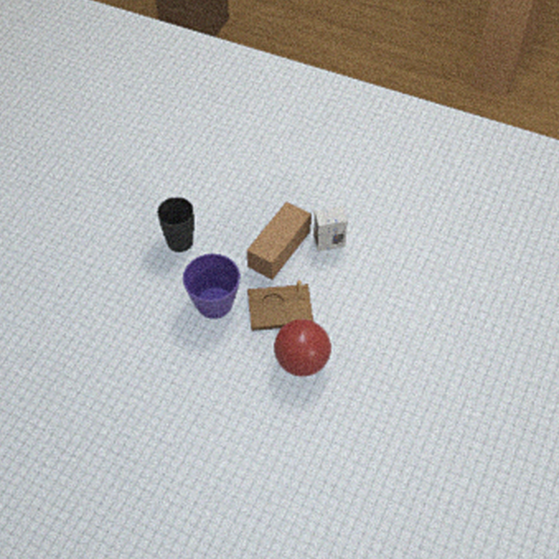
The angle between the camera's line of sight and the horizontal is 56 degrees.
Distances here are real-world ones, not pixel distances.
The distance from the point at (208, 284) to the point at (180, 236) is 2.8 inches.
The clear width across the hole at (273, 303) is 1.1 inches.
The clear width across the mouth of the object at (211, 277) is 2.5 inches.
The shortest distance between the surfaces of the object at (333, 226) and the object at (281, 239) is 0.3 inches.
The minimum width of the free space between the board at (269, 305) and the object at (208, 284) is 0.7 inches.
